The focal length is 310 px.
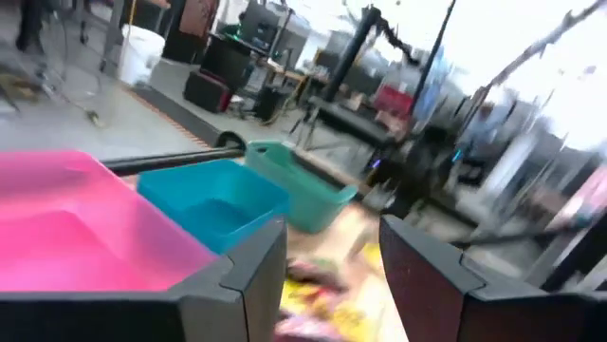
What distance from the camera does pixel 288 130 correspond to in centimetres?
487.9

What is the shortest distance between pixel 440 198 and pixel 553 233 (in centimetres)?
40.0

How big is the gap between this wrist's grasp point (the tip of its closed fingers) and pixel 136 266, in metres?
0.269

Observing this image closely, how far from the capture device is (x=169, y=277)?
280 millimetres

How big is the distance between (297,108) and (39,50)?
3.359 metres

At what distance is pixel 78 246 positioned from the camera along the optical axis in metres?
0.295

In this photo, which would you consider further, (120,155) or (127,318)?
(120,155)

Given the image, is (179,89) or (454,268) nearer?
(454,268)

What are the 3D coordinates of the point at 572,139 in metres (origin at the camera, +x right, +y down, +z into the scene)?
(3.379, -0.440, 3.856)

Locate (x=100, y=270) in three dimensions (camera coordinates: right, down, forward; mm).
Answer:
(-192, 90, 283)

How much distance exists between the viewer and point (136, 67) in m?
3.589

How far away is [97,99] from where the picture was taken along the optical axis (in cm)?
285.9

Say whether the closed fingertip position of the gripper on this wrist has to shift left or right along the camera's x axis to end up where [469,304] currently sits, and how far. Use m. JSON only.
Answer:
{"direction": "right", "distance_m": 0.020}

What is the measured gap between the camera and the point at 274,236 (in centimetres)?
8.6

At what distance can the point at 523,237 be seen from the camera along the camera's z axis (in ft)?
2.136

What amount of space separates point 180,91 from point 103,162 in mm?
4297

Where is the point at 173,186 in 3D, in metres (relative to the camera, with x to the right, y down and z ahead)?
(-0.169, 0.016, 0.390)

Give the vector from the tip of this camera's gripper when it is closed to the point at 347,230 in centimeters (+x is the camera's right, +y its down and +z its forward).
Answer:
(7.1, 9.2, 49.6)

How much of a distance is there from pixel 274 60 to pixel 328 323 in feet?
16.208

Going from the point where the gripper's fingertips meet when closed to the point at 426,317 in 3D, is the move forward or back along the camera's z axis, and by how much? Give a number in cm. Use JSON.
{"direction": "back", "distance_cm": 3.6}

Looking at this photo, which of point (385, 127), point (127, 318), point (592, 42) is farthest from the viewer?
point (592, 42)

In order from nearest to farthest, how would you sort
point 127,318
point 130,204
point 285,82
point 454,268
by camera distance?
point 127,318
point 454,268
point 130,204
point 285,82

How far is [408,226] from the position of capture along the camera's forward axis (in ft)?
0.308

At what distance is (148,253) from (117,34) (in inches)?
166.59

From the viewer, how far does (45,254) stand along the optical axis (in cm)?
27.3

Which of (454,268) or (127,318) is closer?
(127,318)

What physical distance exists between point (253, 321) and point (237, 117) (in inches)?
180.16
